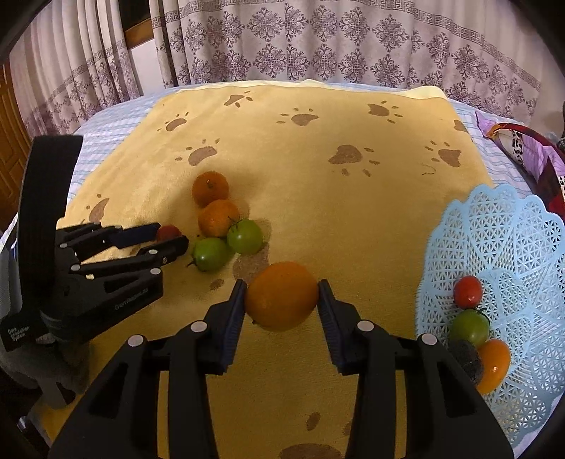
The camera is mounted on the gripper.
camera distance: point (291,304) less than point (223,200)? (yes/no)
yes
Quick one: point (456,190) or point (122,298), which is farther out from the camera?
point (456,190)
Can you see whether point (165,211) or point (327,387) is farther from the camera?
point (165,211)
